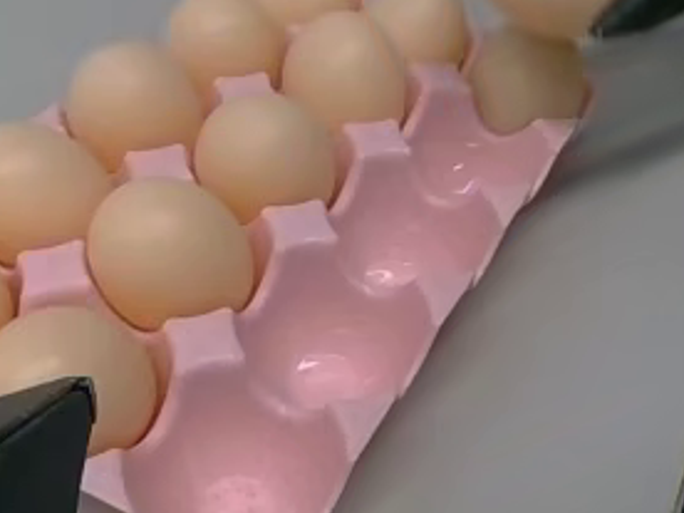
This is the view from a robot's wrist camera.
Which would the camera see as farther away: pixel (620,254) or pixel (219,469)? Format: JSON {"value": "pixel (620,254)"}
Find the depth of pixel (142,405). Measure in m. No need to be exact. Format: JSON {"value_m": 0.22}
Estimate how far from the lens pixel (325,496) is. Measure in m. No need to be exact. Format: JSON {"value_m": 0.21}
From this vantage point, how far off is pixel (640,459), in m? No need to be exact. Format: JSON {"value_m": 0.25}
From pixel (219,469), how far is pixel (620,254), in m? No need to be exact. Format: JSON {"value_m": 0.15}
